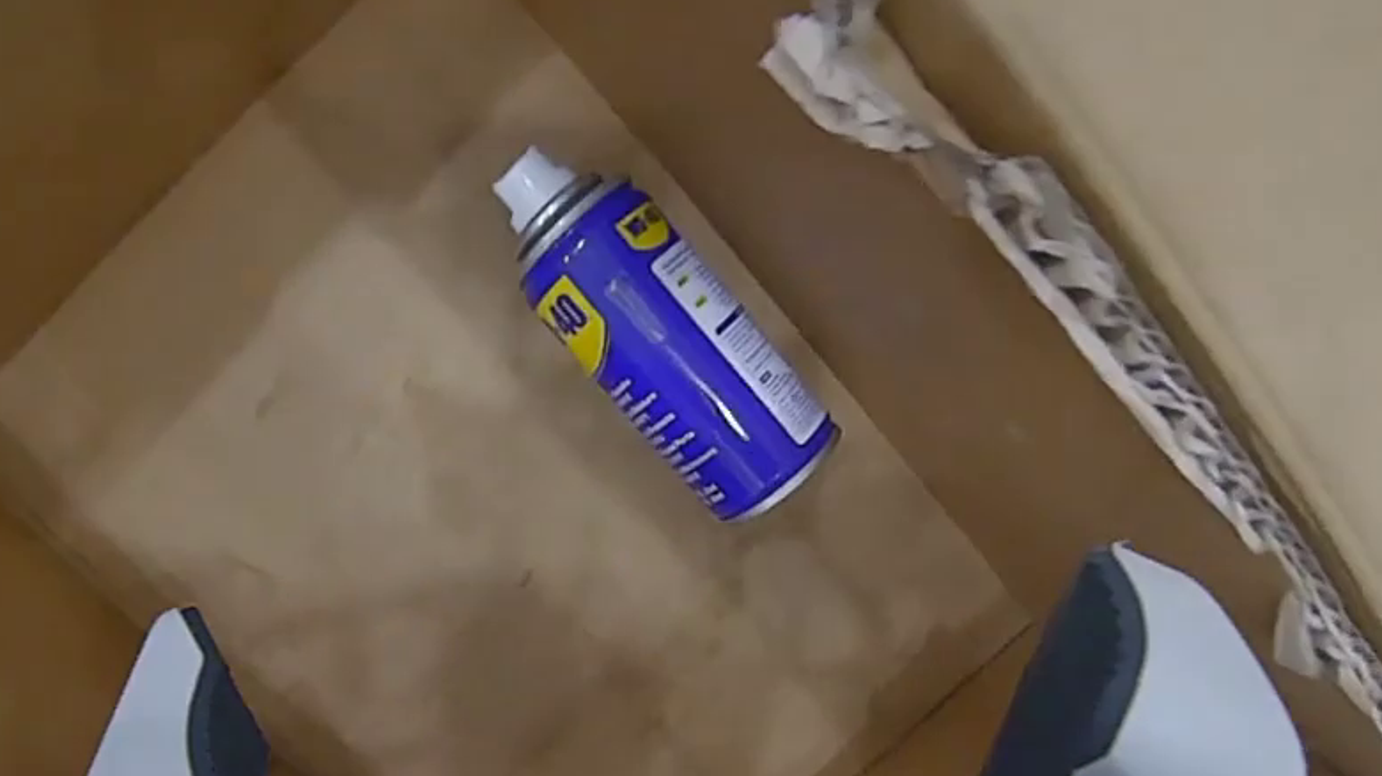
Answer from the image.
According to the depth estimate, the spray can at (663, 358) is twenty-three centimetres from the camera.
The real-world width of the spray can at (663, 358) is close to four centimetres.
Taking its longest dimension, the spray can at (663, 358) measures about twelve centimetres.
